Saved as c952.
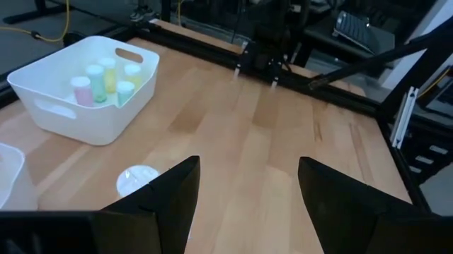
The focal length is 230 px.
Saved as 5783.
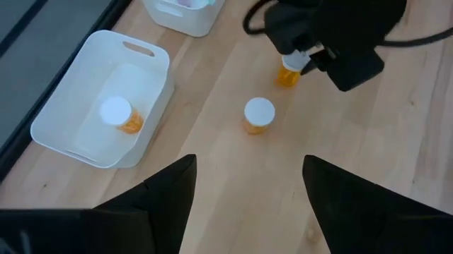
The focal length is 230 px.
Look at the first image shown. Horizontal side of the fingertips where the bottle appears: left
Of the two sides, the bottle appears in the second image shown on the right.
